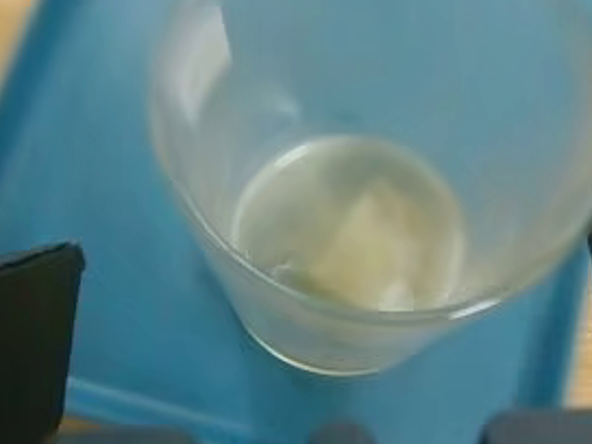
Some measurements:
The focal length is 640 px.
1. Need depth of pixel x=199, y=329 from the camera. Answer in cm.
17.3
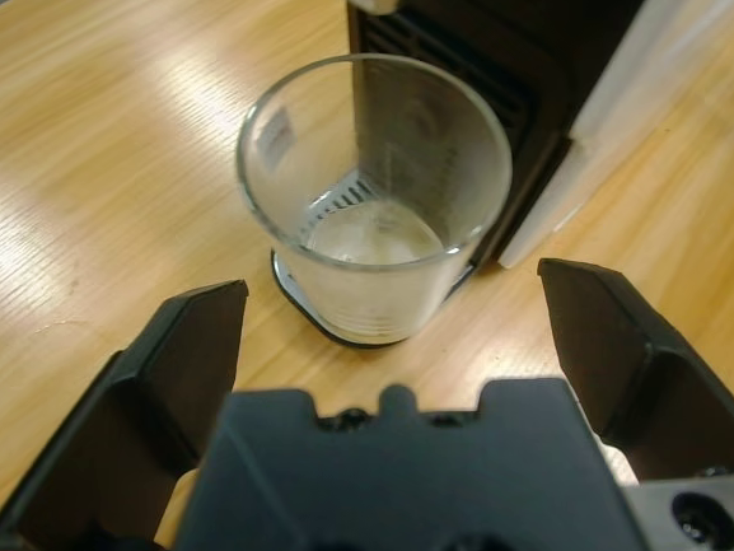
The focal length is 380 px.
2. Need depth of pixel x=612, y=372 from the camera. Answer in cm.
7.8
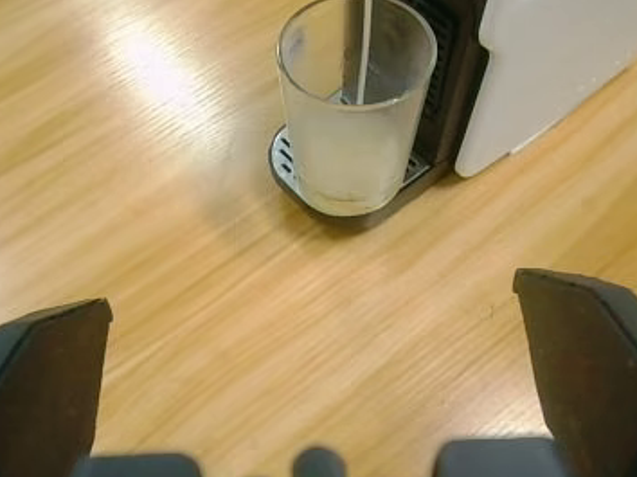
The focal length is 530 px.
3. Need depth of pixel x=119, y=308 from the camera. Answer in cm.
30.9
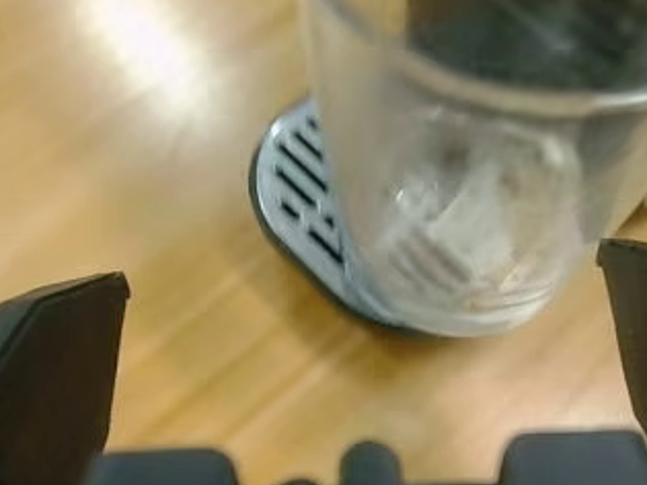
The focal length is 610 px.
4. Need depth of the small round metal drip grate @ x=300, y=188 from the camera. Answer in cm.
17.1
